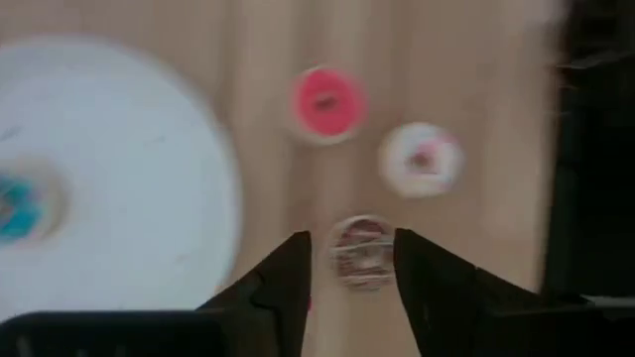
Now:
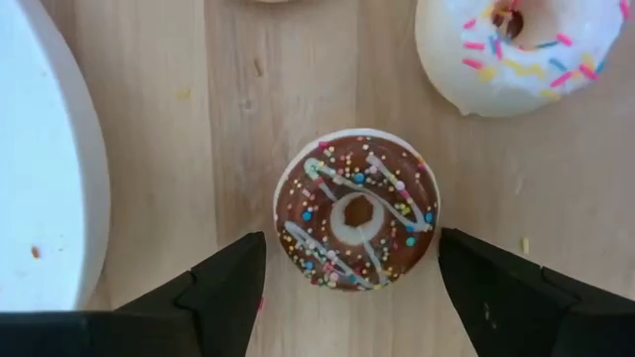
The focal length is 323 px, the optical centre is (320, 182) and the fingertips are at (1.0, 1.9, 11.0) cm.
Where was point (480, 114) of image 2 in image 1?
[409, 197]
